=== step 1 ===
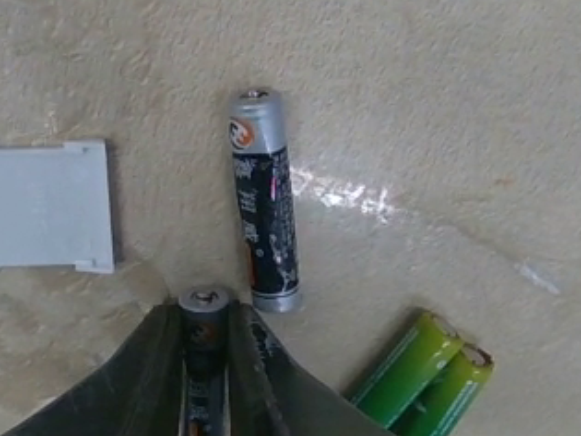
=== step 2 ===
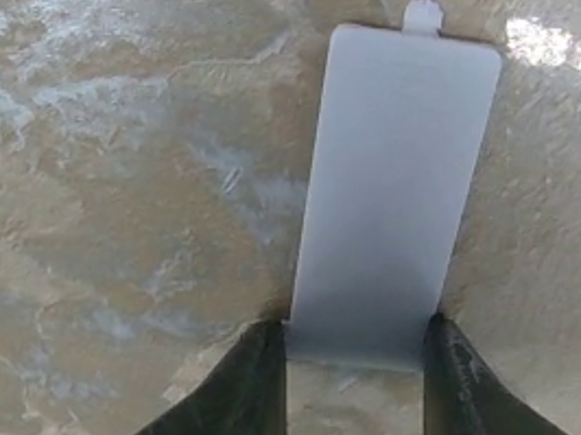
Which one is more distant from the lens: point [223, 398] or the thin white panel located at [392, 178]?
The thin white panel located at [392, 178] is deeper.
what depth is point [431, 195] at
It's 13.0 cm away.
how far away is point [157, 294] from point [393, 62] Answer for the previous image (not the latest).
About 6.4 cm apart.
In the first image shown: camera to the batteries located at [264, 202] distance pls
13.2 cm from the camera.
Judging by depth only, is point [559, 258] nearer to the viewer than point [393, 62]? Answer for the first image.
Nope.
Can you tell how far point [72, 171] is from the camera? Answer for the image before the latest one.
About 13.2 cm.
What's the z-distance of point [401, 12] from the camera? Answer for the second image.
I'd estimate 11.7 cm.
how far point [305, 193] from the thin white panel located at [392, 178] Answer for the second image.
Approximately 1.4 cm.
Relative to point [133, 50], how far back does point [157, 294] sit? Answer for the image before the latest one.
About 2.0 cm.
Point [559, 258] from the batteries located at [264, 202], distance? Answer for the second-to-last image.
Straight line: 6.7 cm.
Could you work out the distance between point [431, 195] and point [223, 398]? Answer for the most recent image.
Just about 4.7 cm.
